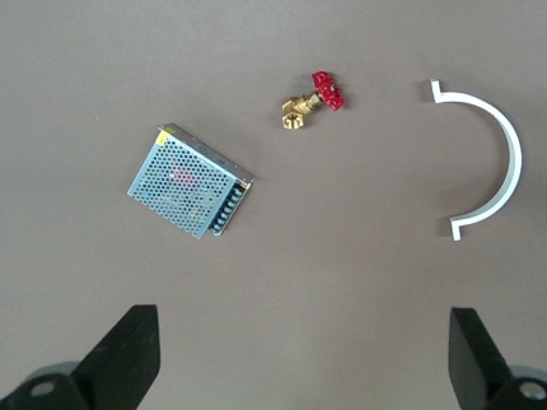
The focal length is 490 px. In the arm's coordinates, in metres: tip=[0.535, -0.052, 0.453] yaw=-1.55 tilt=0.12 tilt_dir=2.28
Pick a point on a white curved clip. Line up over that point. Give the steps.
White curved clip: at (442, 97)
Where the gripper would land: (360, 137)
Error right in the image ≈ 0.097 m
Error up in the image ≈ 0.051 m
Image right, in the arm's axes = (cos(yaw), sin(yaw)) = (cos(-1.55), sin(-1.55)) = (0.021, -1.000)
Image up, in the arm's axes = (-sin(yaw), cos(yaw)) = (1.000, 0.021)
Move = error right * image right + error up * image up = 0.097 * (0.021, -1.000) + 0.051 * (1.000, 0.021) = (0.053, -0.096) m
Goal = tip + move = (0.535, -0.052) + (0.053, -0.096) = (0.588, -0.148) m
Length of the move = sqrt(0.053^2 + (-0.096)^2) = 0.110 m
Lined up before the move (within 0.02 m)? 0.110 >= 0.02, so no
